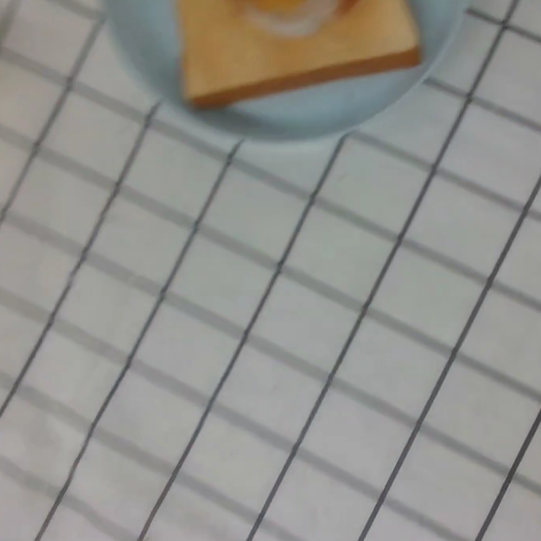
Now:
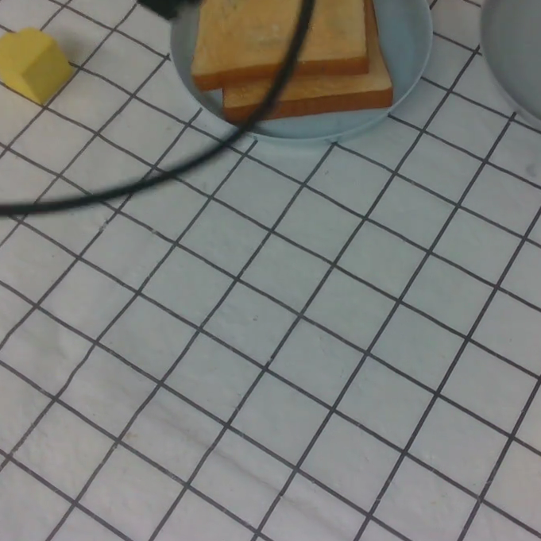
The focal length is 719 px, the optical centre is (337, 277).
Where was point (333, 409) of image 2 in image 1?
[381, 500]
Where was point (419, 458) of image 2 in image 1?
out of view
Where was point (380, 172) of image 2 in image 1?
[414, 170]
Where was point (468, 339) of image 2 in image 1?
out of view
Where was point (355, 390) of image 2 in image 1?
[407, 474]
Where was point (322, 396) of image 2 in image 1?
[369, 482]
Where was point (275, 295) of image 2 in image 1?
[295, 356]
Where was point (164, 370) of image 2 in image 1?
[176, 457]
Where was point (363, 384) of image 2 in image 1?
[416, 466]
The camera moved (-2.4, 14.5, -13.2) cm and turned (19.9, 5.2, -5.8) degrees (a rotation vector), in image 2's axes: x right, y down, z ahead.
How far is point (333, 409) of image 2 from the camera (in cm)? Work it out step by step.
Match in image 1: (381, 500)
Lens distortion: small
Corrected for the turn = (381, 500) rotated by (-19.9, -5.2, 5.8) degrees = (276, 822)
Shift in y = 822 - 409 = 413 px
Pixels from centre = 822 - 277 = 545 px
Depth = (focal length · move down - pixels from centre · move ahead) / shift = (719 · 14.5 - 545 · (-13.2)) / 413 = (10425.5 - (-7194)) / 413 = 17619.5 / 413 = 42.7 cm
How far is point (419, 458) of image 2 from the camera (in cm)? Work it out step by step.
Match in image 1: out of view, so can't triangulate
Estimated depth ≈ 41.2 cm
